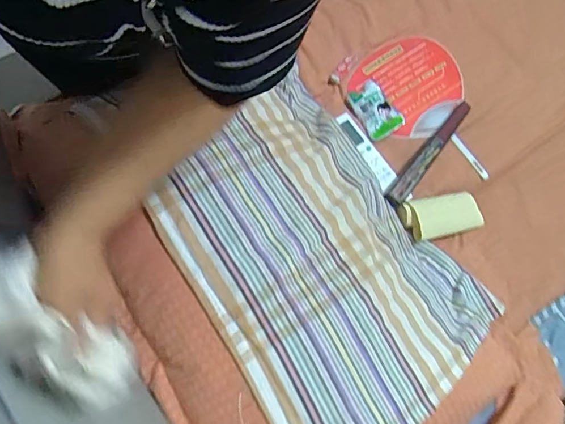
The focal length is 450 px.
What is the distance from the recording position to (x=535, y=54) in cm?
97.8

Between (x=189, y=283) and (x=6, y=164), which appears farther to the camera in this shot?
(x=6, y=164)

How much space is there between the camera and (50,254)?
15.65 inches

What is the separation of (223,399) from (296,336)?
0.12 metres

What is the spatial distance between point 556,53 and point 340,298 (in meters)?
0.80

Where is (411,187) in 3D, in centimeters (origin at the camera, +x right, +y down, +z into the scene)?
(22.1, -4.1, 76.3)

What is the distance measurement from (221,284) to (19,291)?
0.788ft

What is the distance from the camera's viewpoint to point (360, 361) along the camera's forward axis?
1.876 ft

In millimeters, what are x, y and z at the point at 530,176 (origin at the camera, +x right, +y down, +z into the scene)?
(478, -69, 847)

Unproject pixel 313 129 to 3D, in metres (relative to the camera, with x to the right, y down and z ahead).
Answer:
(0.054, -0.141, 0.768)

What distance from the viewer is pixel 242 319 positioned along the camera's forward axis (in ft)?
1.86

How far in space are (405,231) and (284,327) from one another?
0.30m

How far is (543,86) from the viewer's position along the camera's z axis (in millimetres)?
941

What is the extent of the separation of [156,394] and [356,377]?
0.26 m

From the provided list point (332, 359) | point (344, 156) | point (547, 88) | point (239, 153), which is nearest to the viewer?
point (332, 359)

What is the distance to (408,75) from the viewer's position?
2.865 ft

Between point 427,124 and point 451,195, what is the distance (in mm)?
145

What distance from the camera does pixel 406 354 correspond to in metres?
0.59

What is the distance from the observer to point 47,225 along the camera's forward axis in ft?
1.36

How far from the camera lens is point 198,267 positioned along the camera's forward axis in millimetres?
582

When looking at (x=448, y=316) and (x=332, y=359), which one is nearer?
(x=332, y=359)

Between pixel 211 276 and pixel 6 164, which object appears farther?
pixel 6 164

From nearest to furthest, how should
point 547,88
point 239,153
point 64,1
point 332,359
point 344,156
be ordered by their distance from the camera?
point 64,1
point 332,359
point 239,153
point 344,156
point 547,88
